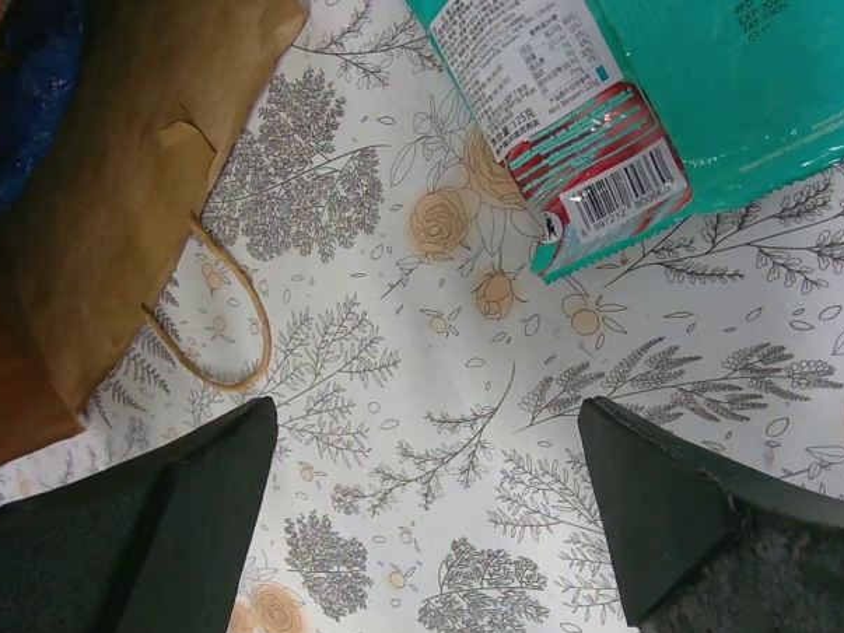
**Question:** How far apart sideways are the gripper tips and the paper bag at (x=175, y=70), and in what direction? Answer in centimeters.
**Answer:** Left: 13.5cm

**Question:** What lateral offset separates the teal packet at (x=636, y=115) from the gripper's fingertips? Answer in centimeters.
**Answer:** Right: 6.5cm

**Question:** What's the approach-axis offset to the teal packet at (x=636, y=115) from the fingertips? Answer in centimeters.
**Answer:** Approx. 8.2cm

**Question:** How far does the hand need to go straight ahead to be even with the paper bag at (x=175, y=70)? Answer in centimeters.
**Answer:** Approx. 21.2cm

